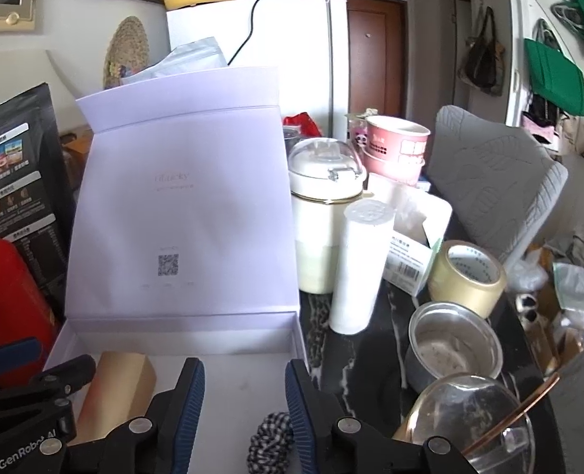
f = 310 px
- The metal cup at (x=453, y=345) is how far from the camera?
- Looks like 27.1 centimeters.
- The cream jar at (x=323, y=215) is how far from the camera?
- Looks like 28.8 centimeters.
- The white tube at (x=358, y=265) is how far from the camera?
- Looks like 25.9 centimeters.
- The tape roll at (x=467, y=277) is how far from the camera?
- Looks like 30.9 centimeters.
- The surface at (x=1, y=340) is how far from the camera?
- Looks like 15.0 centimeters.
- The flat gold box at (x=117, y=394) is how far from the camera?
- Looks like 18.4 centimeters.
